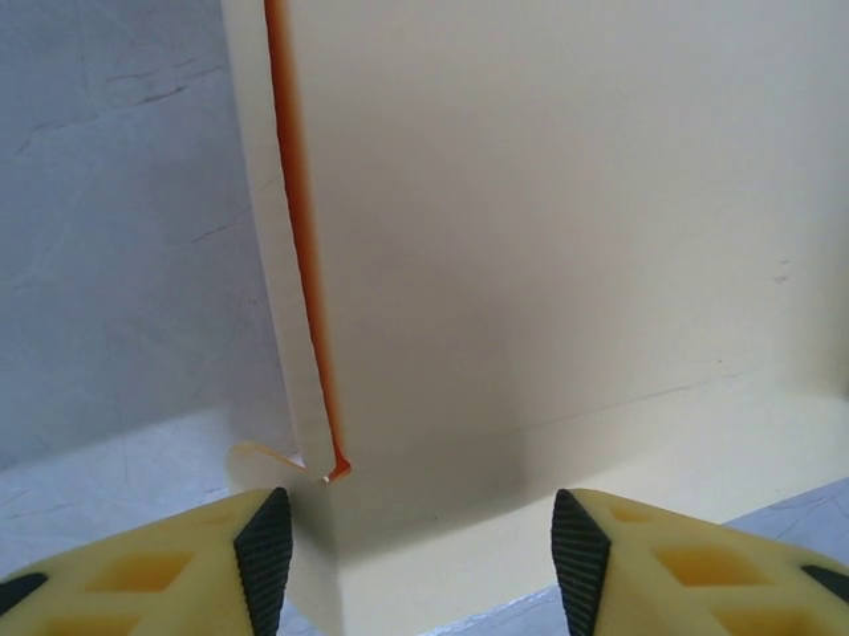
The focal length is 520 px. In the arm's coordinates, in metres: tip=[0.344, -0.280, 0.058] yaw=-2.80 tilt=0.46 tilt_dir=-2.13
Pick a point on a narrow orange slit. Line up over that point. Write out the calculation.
Narrow orange slit: pixel (284, 80)
Where the gripper would land: (389, 473)
Error right in the picture ≈ -0.016 m
Error up in the picture ≈ 0.080 m
Picture right, in the arm's axes = (cos(yaw), sin(yaw)) = (cos(-2.80), sin(-2.80)) = (-0.942, -0.335)
Picture up, in the arm's axes = (-sin(yaw), cos(yaw)) = (0.335, -0.942)
Move = error right × picture right + error up × picture up = -0.016 × (-0.942, -0.335) + 0.080 × (0.335, -0.942) = (0.042, -0.070) m
New position = tip + move = (0.344, -0.280) + (0.042, -0.070) = (0.386, -0.350) m
Length of the move = √(0.042² + (-0.070)²) = 0.082 m
Already lined up (within 0.02 m)? 0.082 ≥ 0.02, so no
